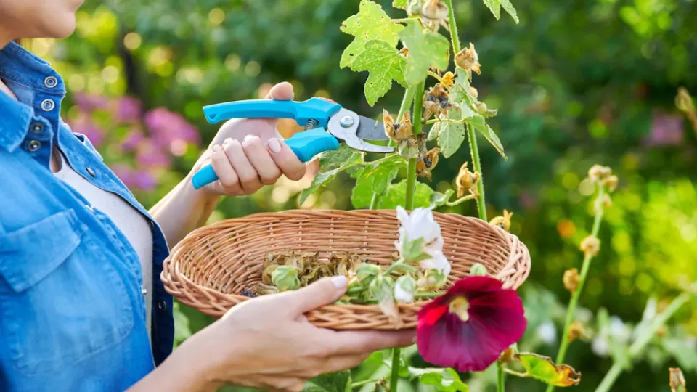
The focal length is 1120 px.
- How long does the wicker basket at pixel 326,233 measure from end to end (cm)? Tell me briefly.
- It's 38 cm long.
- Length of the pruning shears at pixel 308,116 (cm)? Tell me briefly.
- Estimated 19 cm.
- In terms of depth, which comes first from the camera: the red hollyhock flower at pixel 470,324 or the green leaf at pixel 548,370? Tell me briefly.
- It looks like the red hollyhock flower is nearer.
